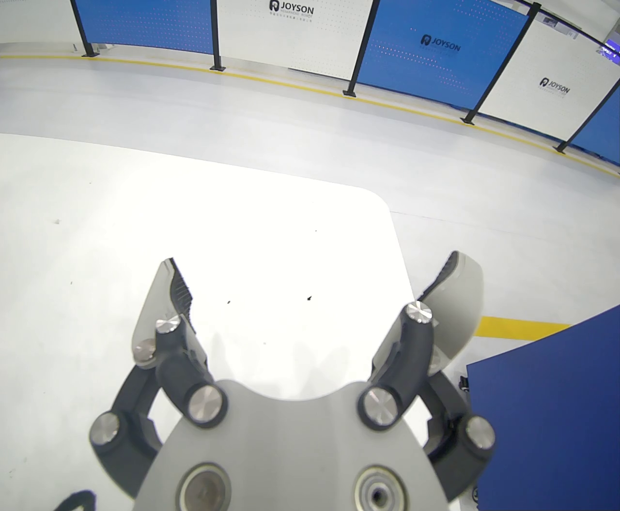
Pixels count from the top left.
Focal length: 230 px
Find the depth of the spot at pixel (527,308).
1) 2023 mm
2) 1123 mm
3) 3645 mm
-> 2
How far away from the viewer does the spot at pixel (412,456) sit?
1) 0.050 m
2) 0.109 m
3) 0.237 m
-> 1
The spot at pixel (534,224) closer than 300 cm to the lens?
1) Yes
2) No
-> 1
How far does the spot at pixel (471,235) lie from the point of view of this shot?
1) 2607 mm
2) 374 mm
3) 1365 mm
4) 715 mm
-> 3
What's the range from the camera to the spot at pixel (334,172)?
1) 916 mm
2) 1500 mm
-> 2
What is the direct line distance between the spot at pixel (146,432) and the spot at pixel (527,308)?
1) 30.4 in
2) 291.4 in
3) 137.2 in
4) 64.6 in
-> 4
